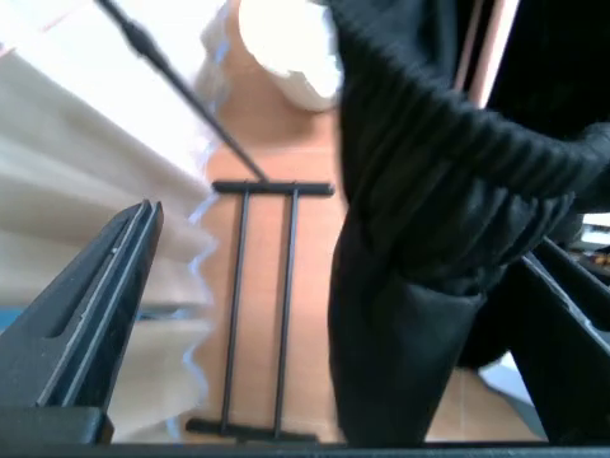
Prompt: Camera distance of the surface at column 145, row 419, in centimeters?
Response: around 101.8cm

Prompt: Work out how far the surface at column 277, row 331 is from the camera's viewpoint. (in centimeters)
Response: around 128.9cm

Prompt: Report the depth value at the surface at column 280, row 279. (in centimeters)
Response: around 131.7cm

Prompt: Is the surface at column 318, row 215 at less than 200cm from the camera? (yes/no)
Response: yes

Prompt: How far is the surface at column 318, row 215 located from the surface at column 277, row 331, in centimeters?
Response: around 38.5cm

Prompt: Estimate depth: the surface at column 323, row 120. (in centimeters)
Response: around 140.4cm

